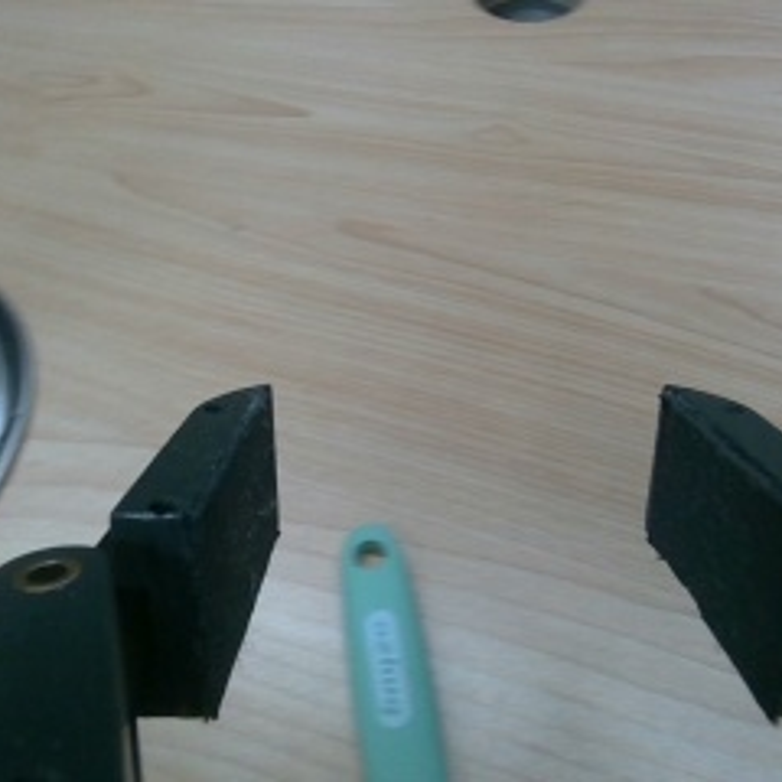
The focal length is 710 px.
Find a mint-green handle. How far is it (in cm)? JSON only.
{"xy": [386, 643], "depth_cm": 15.3}
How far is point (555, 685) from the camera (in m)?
0.155
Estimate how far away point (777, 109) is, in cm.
25.4
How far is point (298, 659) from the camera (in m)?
0.161
